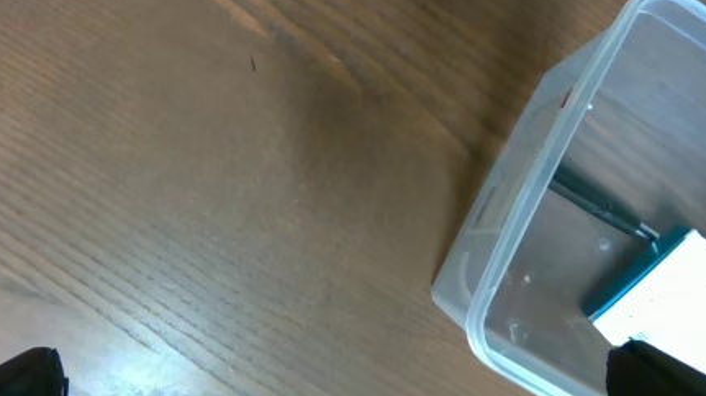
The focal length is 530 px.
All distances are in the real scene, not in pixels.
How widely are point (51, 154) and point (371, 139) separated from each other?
0.18 metres

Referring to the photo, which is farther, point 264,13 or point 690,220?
point 690,220

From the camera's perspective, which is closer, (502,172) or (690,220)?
(502,172)

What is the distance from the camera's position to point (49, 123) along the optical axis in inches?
11.28

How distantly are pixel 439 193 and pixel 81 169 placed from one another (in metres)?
0.20

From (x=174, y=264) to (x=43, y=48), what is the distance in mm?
138

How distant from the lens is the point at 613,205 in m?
0.33

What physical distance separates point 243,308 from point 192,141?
97mm

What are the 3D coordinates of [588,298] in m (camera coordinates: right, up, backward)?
(0.144, -0.061, -0.326)

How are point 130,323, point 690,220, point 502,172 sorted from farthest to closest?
point 690,220
point 502,172
point 130,323

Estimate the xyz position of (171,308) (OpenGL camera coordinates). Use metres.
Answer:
(-0.099, -0.060, -0.292)

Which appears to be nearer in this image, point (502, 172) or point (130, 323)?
point (130, 323)

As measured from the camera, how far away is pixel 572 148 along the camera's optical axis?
1.078 ft

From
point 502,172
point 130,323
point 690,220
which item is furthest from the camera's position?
point 690,220

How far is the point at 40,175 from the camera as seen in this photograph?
0.934ft

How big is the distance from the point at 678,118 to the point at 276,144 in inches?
10.17

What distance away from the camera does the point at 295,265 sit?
0.992ft

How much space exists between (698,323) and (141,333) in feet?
1.00

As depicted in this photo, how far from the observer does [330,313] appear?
30.4 cm

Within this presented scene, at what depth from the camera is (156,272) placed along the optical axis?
0.956ft

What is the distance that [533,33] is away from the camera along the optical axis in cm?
32.8

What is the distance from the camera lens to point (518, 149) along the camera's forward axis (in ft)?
1.00

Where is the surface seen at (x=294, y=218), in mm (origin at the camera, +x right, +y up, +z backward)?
(-34, -11, -303)
